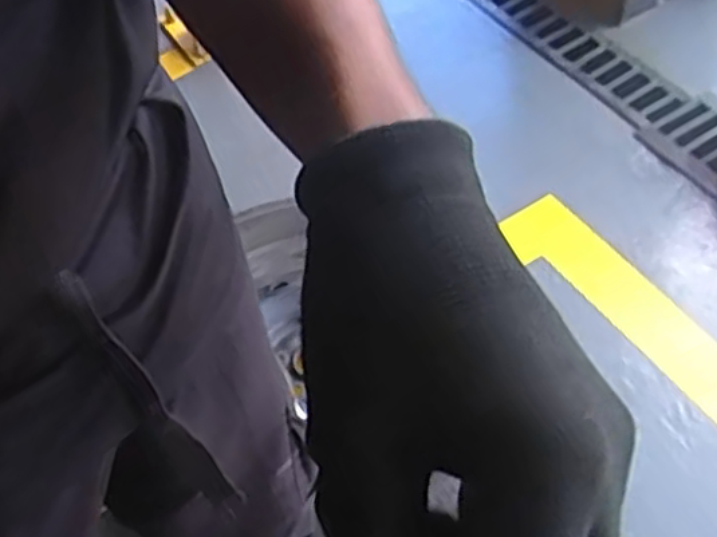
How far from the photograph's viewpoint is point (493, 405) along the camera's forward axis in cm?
21.1

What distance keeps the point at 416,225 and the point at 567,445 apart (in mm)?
69

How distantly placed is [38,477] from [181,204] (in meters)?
0.168

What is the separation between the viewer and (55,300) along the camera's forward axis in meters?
0.370

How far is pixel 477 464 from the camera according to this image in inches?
8.38

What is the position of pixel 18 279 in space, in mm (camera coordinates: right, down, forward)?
(-148, 6, 348)

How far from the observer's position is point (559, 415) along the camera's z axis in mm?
202

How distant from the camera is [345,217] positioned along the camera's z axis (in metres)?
0.239

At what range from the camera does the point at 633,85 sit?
5.912 ft

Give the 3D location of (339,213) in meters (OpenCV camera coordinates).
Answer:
(-0.006, -0.014, 0.240)

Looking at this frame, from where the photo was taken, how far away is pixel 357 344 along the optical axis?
23.4 cm

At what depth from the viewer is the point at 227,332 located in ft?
1.705

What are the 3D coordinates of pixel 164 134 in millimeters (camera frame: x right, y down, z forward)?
(-102, -67, 429)

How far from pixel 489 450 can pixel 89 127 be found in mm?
241

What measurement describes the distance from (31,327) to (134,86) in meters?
0.126

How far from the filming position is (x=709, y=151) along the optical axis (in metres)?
1.700
